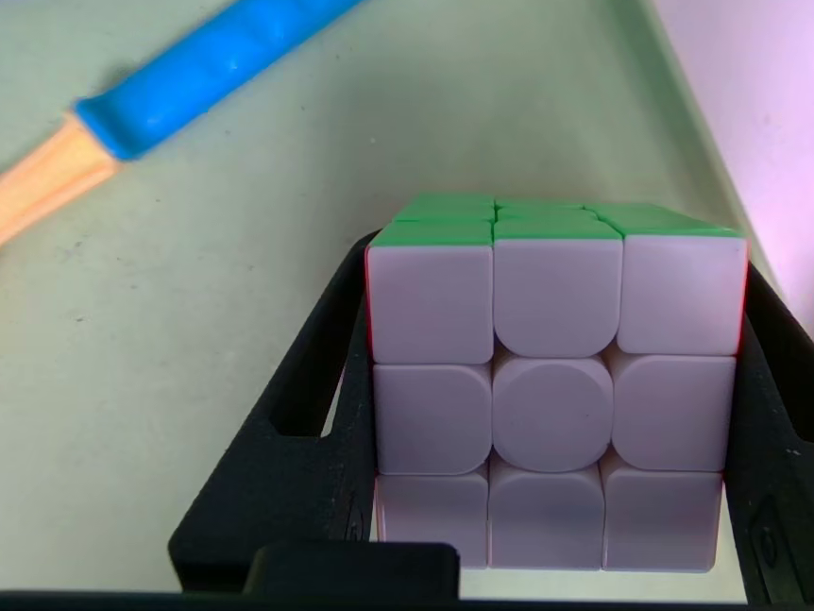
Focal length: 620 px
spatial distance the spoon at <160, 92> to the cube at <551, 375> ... 10 cm
